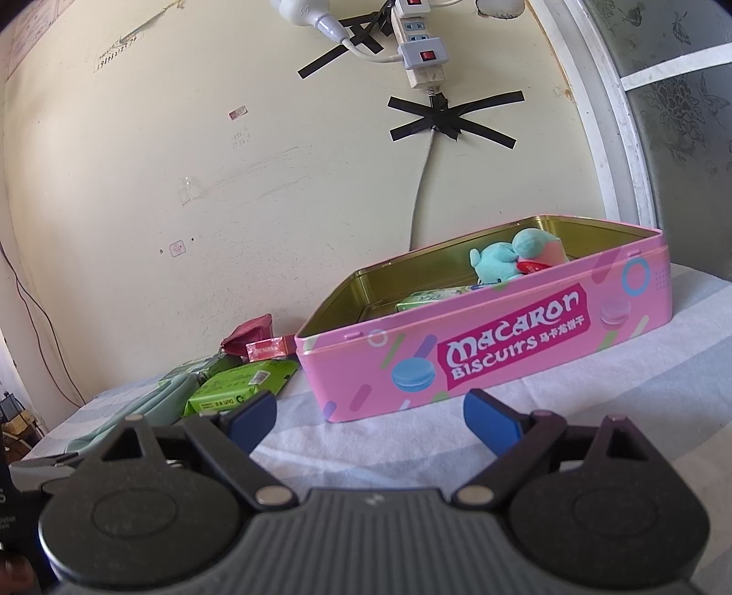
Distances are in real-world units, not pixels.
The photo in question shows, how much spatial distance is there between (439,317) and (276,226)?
0.401 m

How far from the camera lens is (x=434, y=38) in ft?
1.211

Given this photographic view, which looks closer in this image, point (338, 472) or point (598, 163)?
point (338, 472)

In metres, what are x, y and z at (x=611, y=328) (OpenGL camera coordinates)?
(0.173, -0.010, -0.206)

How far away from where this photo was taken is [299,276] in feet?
1.823

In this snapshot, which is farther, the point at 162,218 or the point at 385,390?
the point at 162,218

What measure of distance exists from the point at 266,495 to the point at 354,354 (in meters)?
0.175

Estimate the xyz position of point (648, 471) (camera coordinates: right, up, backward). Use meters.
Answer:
(0.061, -0.035, -0.052)

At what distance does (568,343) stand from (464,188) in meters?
0.365

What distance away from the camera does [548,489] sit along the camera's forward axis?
55mm

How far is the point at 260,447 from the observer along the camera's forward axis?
0.252 m

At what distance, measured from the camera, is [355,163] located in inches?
19.53

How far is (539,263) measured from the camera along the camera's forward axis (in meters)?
0.319

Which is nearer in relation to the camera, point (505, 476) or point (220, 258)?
point (505, 476)

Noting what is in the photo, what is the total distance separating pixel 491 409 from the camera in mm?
107

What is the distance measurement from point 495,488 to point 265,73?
2.038 ft

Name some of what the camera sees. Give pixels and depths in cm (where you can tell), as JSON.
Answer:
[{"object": "green packet", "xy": [429, 298]}, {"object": "magenta coin pouch", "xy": [249, 334]}, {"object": "green wipes pack", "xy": [238, 389], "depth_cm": 33.0}, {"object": "red Chunghwa box", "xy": [270, 349], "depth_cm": 38.3}, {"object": "power strip", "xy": [426, 78], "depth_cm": 41.7}, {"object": "pink macaron biscuit tin", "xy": [503, 348], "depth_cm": 21.9}]

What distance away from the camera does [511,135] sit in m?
0.471
